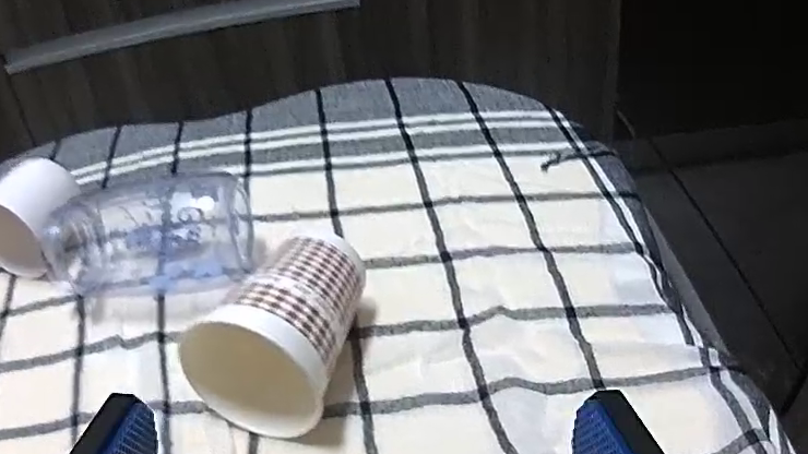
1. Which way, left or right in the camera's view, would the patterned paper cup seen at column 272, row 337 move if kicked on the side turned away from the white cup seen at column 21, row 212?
left
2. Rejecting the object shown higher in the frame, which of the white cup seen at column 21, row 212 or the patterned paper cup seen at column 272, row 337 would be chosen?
the patterned paper cup
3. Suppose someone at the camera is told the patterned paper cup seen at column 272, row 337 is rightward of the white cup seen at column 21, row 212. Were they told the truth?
yes
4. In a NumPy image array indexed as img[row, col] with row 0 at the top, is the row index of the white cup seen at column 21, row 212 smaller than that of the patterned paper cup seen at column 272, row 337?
yes
